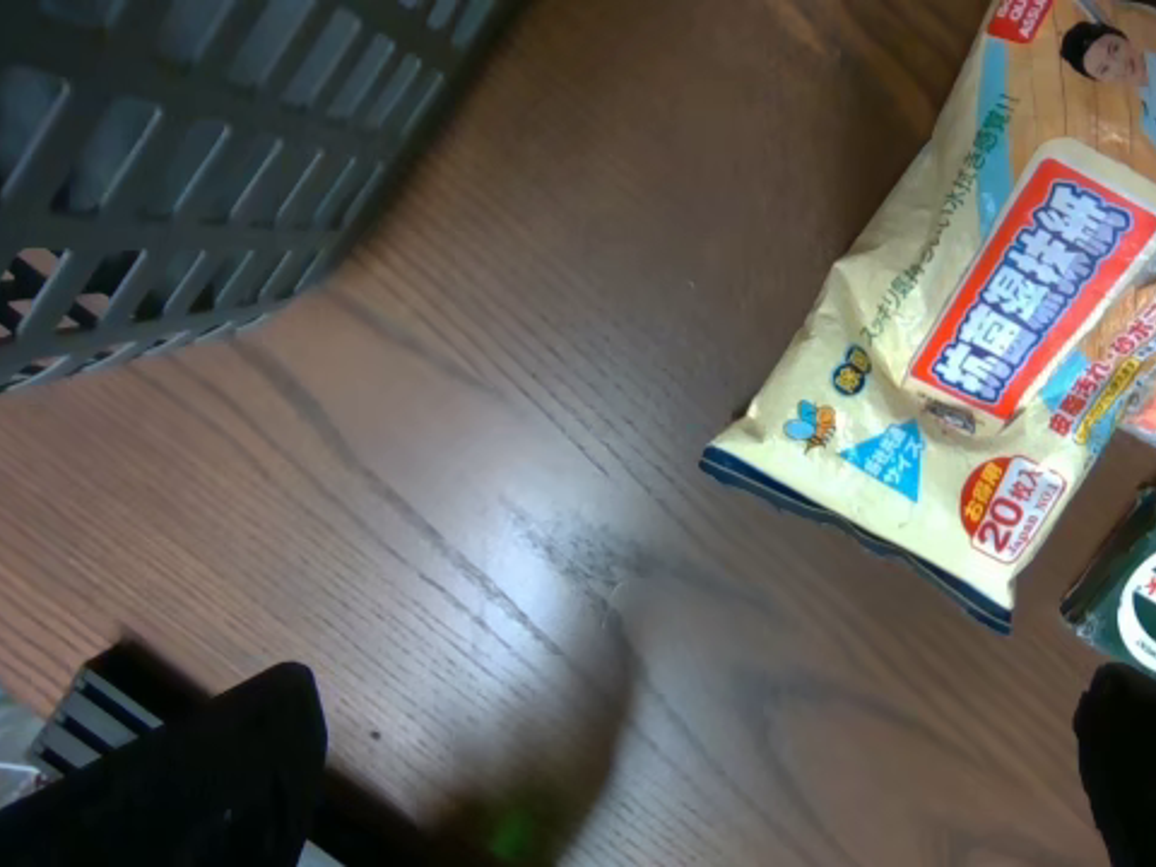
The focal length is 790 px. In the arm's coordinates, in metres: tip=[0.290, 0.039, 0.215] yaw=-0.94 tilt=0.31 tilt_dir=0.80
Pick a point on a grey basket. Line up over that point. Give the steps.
Grey basket: pixel (164, 140)
Going straight down, the gripper lands at: (718, 448)
Gap right in the image ≈ -0.117 m
Gap up in the image ≈ 0.084 m
Image right, in the arm's axes = (cos(yaw), sin(yaw)) = (cos(-0.94), sin(-0.94)) = (0.590, -0.808)
Image up, in the arm's axes = (-sin(yaw), cos(yaw)) = (0.808, 0.590)
Move = gap right * image right + gap up * image up = -0.117 * (0.590, -0.808) + 0.084 * (0.808, 0.590) = (-0.001, 0.144) m
Target = tip + move = (0.290, 0.039) + (-0.001, 0.144) = (0.289, 0.183) m
Length of the move = sqrt((-0.001)^2 + 0.144^2) = 0.144 m
Lined up to begin with (within 0.02 m)? 0.144 >= 0.02, so no
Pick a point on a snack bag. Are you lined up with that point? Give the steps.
Snack bag: pixel (1116, 145)
Going straight down, the gripper lands at: (718, 448)
Gap right in the image ≈ 0.122 m
Gap up in the image ≈ 0.102 m
Image right, in the arm's axes = (cos(yaw), sin(yaw)) = (cos(-0.94), sin(-0.94)) = (0.590, -0.808)
Image up, in the arm's axes = (-sin(yaw), cos(yaw)) = (0.808, 0.590)
Move = gap right * image right + gap up * image up = 0.122 * (0.590, -0.808) + 0.102 * (0.808, 0.590) = (0.154, -0.038) m
Target = tip + move = (0.290, 0.039) + (0.154, -0.038) = (0.444, 0.001) m
Length of the move = sqrt(0.154^2 + (-0.038)^2) = 0.159 m
Lined up (within 0.02 m)? 0.159 >= 0.02, so no
